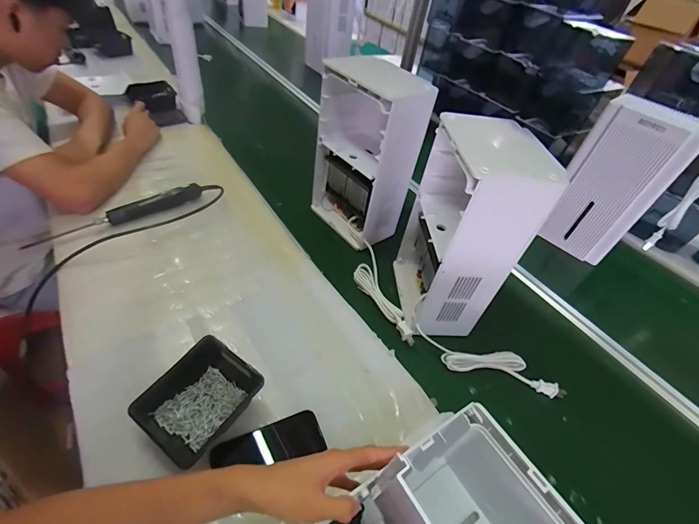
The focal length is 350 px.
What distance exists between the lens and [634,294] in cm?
103.5

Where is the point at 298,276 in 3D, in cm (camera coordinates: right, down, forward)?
(-10.8, 3.0, 73.9)

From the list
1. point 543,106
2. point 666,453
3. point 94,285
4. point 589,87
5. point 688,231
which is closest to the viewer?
point 666,453

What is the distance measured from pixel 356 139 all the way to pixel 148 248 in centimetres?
53.9

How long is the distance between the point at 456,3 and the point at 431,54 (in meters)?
0.209

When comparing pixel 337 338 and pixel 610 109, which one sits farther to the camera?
pixel 610 109

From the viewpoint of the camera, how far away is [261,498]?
0.338 m

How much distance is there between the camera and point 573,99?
1258 millimetres

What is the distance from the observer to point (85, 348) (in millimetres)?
543

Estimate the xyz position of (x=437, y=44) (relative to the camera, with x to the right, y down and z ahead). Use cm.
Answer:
(37.1, -92.4, 147.8)

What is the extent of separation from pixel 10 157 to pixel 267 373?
644 mm

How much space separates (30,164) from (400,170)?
73.8cm

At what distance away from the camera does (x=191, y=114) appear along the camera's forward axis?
1183 mm

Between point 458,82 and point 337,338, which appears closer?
point 337,338

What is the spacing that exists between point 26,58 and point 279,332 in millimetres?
829

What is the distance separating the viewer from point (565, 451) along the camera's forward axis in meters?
0.602

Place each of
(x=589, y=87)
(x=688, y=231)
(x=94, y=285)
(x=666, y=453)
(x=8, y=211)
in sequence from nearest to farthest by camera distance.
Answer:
(x=666, y=453) → (x=94, y=285) → (x=8, y=211) → (x=688, y=231) → (x=589, y=87)

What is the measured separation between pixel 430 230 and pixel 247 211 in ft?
1.547

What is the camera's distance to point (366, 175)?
76.0cm

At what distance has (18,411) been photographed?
1143 millimetres

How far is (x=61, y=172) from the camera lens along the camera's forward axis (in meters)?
0.735

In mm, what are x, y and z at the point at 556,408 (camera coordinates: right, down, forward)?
(373, 263, 627)

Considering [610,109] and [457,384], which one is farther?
[610,109]
